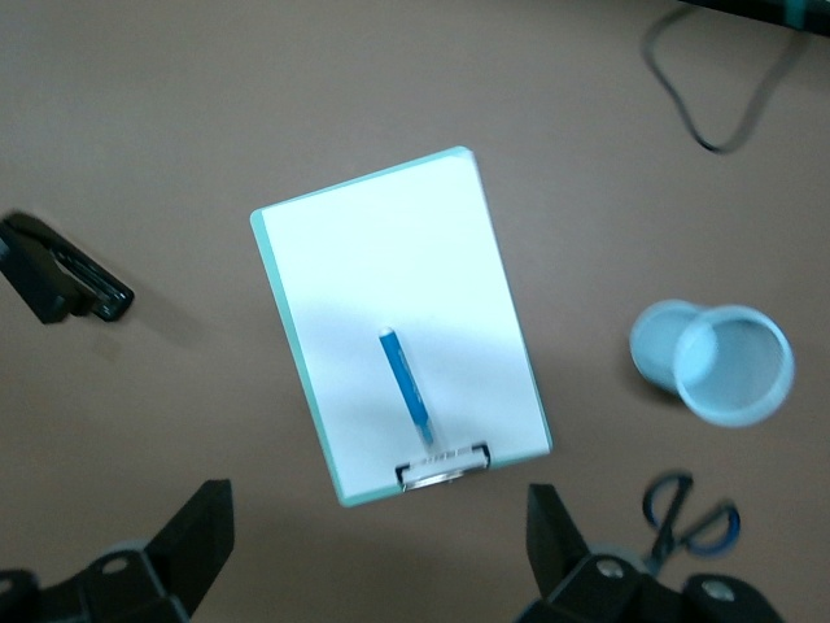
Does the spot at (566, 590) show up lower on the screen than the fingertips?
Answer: yes
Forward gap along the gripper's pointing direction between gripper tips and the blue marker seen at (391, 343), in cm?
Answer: 32.1 cm
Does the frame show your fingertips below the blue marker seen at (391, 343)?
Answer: yes
